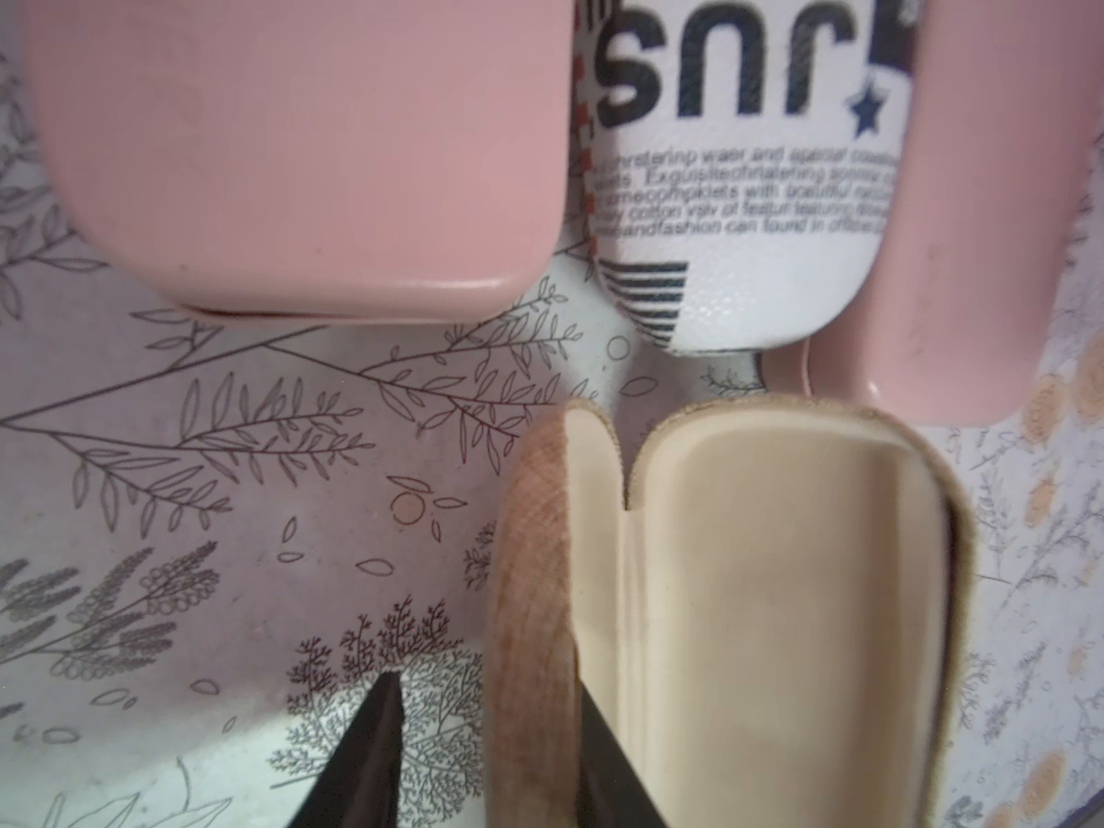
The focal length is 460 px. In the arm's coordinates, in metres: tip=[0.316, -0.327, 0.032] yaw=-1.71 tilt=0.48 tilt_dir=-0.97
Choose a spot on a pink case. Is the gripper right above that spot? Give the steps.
Pink case: pixel (303, 159)
Going straight down, the gripper lands at: (465, 636)
Offset right in the image ~ -0.030 m
Offset up in the image ~ 0.088 m
Image right, in the arm's axes = (cos(yaw), sin(yaw)) = (cos(-1.71), sin(-1.71)) = (-0.139, -0.990)
Image up, in the arm's axes = (-sin(yaw), cos(yaw)) = (0.990, -0.139)
Move = offset right * image right + offset up * image up = -0.030 * (-0.139, -0.990) + 0.088 * (0.990, -0.139) = (0.091, 0.017) m
Target = tip + move = (0.316, -0.327) + (0.091, 0.017) = (0.407, -0.310) m
Distance to move = sqrt(0.091**2 + 0.017**2) = 0.093 m
Lined up (within 0.02 m)? 0.093 >= 0.02, so no
